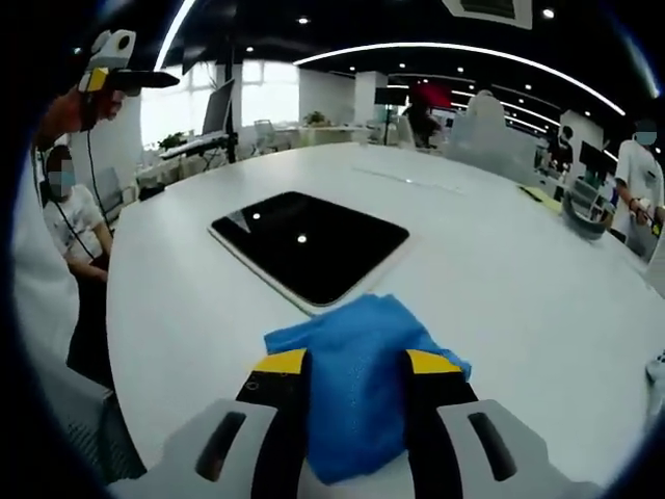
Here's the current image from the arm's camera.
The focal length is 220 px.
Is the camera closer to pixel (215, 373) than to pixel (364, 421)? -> no
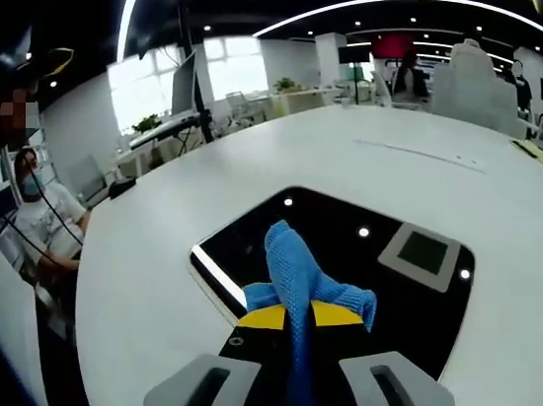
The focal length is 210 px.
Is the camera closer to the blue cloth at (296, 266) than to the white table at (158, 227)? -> yes
